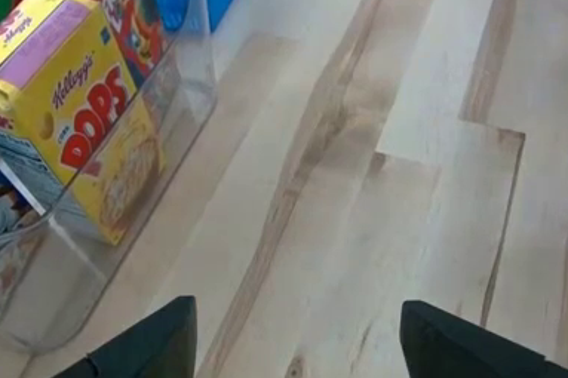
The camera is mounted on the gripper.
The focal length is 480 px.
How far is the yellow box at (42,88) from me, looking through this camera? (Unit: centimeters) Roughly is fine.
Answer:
about 21 centimeters
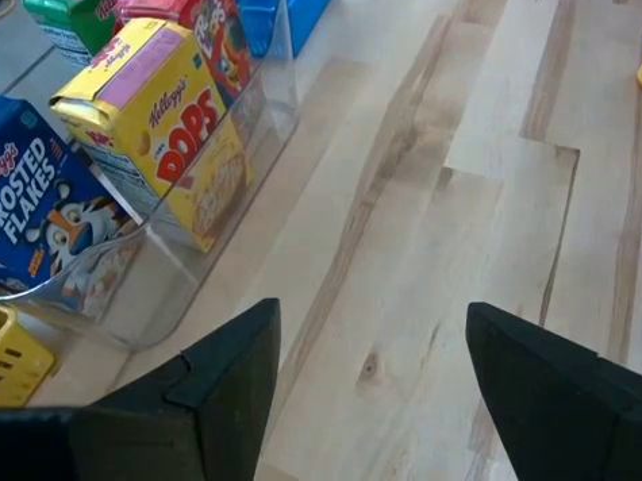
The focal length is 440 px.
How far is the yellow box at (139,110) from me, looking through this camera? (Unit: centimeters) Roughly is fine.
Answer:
about 21 centimeters
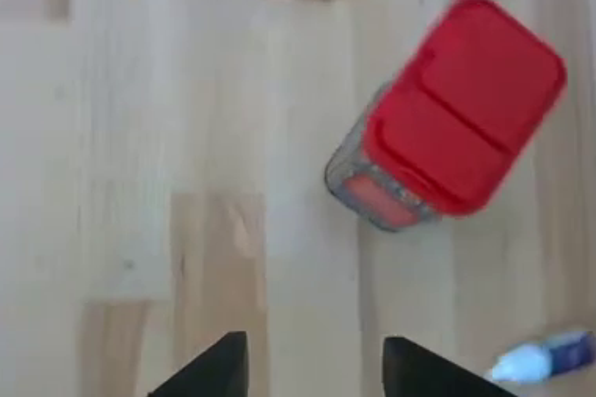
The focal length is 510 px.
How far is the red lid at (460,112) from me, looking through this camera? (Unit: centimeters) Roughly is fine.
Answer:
about 16 centimeters
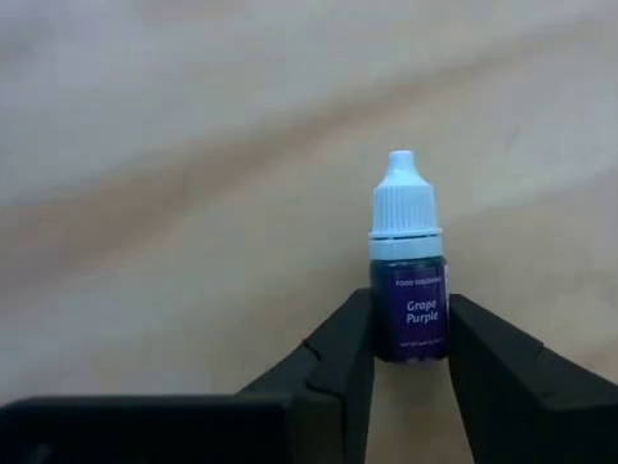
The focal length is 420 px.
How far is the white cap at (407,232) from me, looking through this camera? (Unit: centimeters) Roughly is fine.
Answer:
about 9 centimeters
